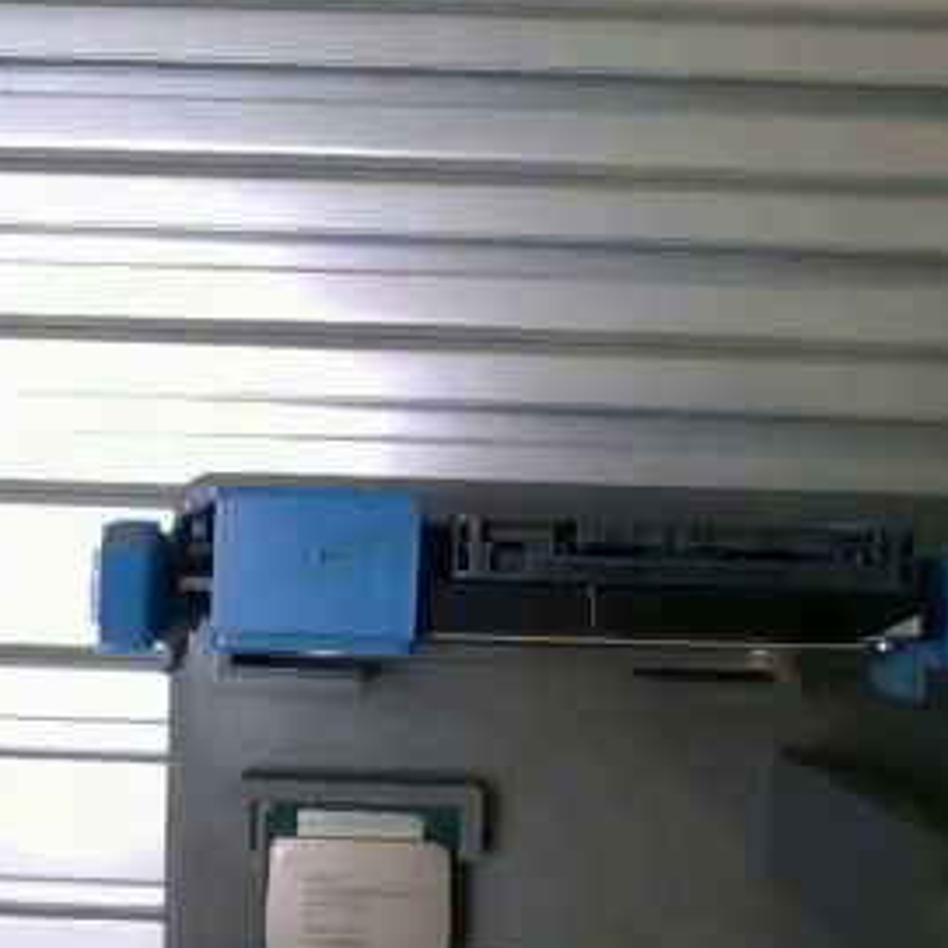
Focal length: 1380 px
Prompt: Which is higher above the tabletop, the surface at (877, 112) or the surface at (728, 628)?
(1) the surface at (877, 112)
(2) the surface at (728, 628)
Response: (2)

